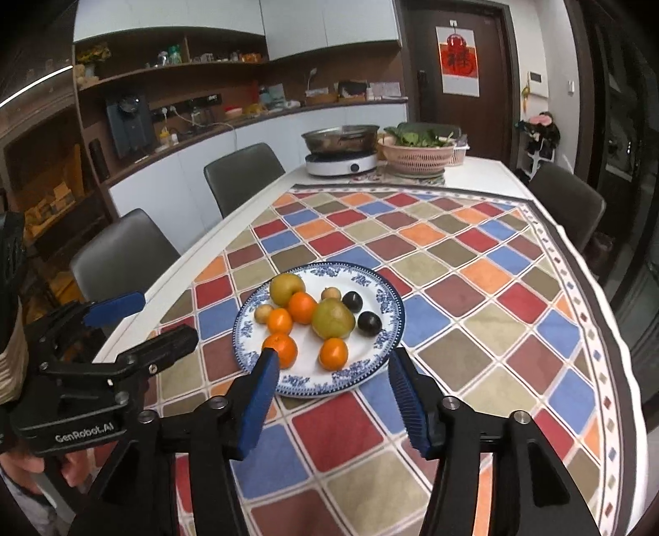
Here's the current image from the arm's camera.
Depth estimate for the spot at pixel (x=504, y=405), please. 186mm
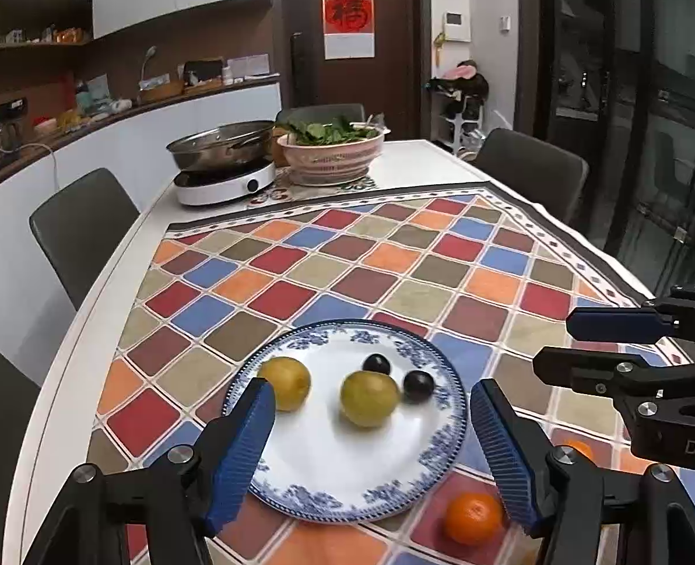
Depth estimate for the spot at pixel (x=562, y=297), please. 415mm
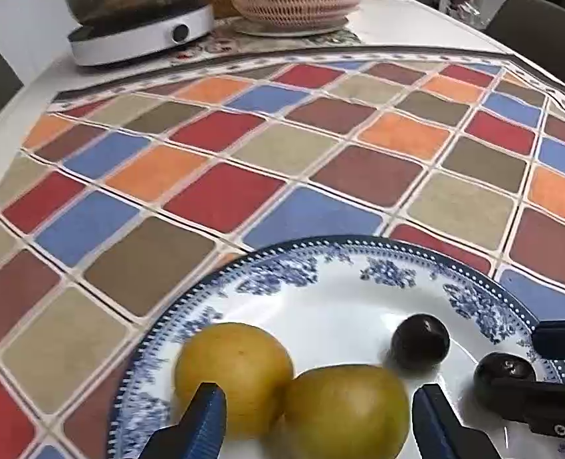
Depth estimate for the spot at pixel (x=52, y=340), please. 206mm
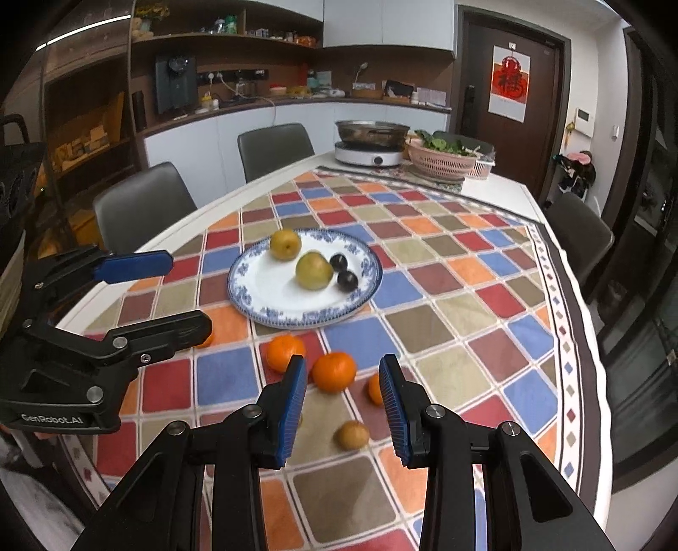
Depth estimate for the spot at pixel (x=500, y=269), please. 394mm
